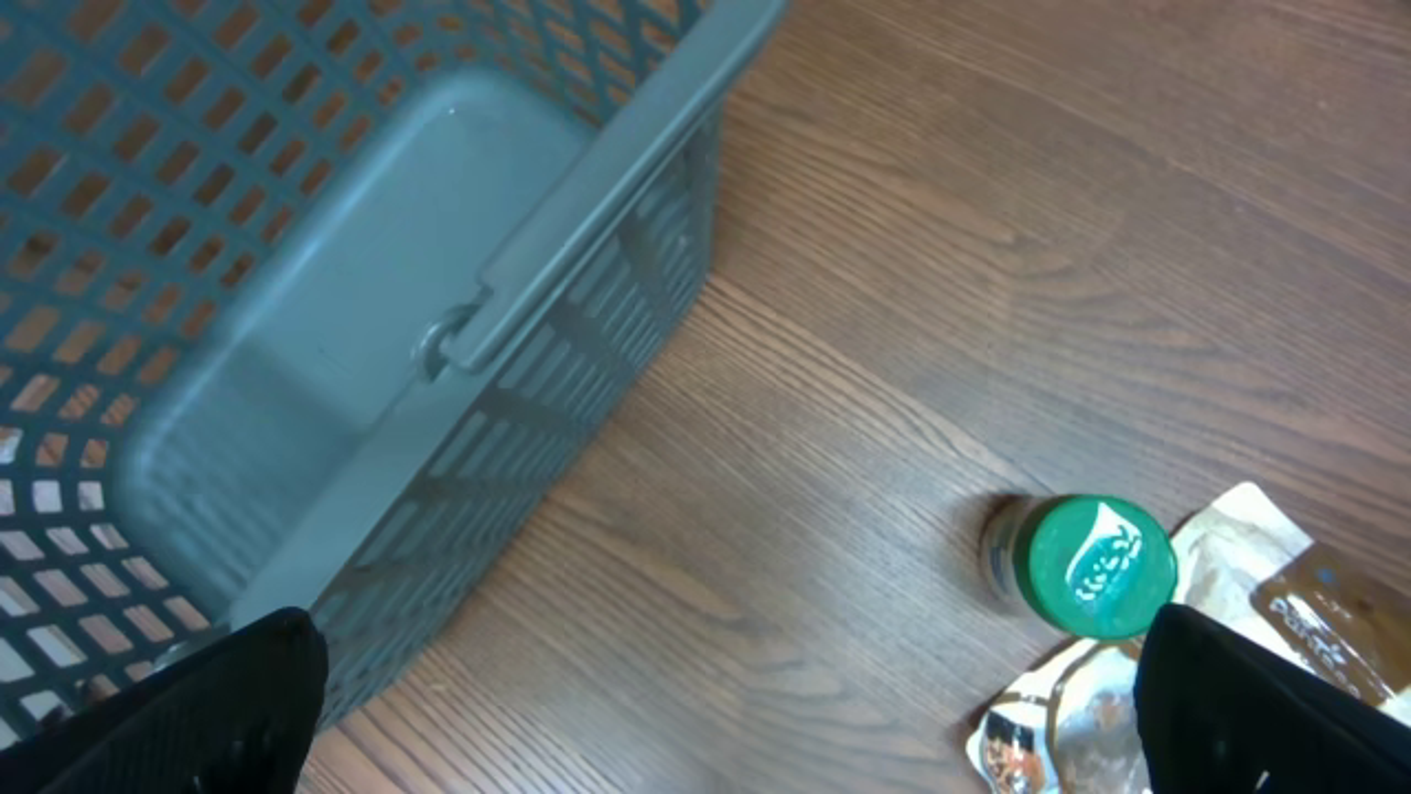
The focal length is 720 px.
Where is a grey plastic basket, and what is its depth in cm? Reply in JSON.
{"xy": [356, 201], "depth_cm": 44.5}
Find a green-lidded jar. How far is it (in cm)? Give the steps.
Pixel: (1074, 550)
Edges: (1079, 497), (1079, 634)
Size in pixels = 634 - 497 = 137 px
Real size ≈ 6.1 cm
Distance = focal length · real size / size in pixels = 720 · 6.1 / 137 = 32.1 cm
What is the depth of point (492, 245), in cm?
43.6
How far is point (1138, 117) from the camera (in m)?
0.444
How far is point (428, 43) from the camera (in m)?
0.429
